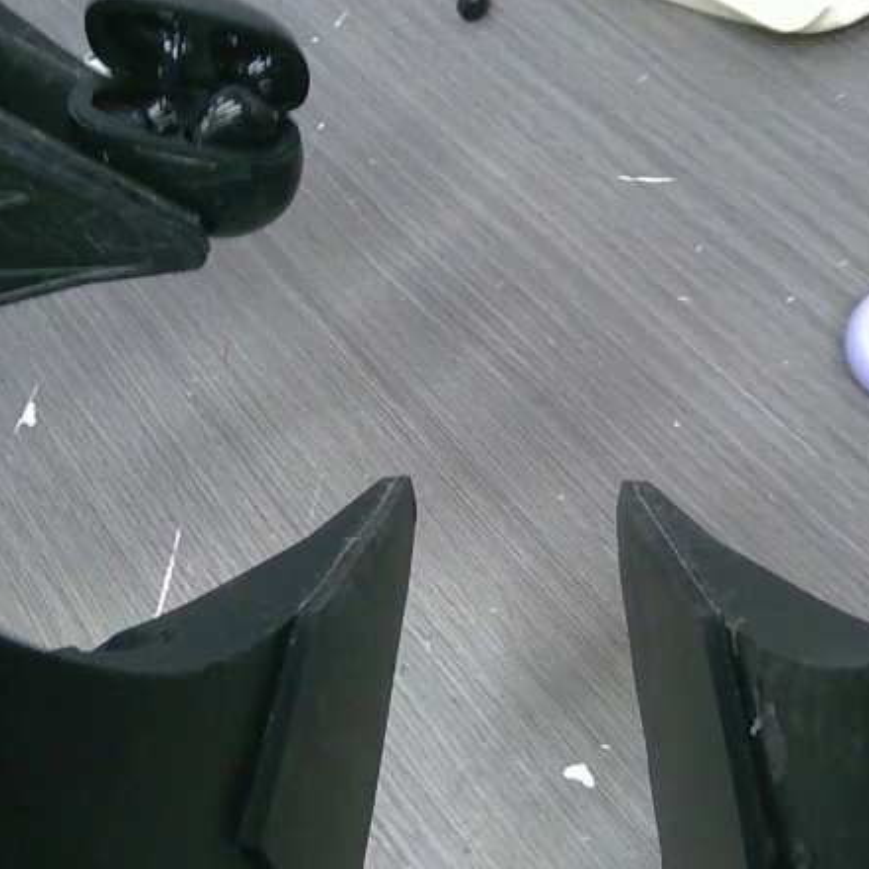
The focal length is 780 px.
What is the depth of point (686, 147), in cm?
34.3
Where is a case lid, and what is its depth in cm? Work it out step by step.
Pixel: (155, 34)
Opposite edges: (86, 18), (305, 62)
Size in the image = sqrt((305 - 86)^2 + (62 - 18)^2) = 223 px
Real size ≈ 4.6 cm
Distance = focal length * real size / size in the image = 780 * 4.6 / 223 = 16.1 cm
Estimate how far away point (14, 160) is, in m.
0.155
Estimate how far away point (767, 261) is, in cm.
31.9
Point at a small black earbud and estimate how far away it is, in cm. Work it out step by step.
Pixel: (239, 119)
Opposite edges: (202, 116), (279, 116)
Size in the image = 279 - 202 = 77 px
Real size ≈ 1.6 cm
Distance = focal length * real size / size in the image = 780 * 1.6 / 77 = 16.2 cm
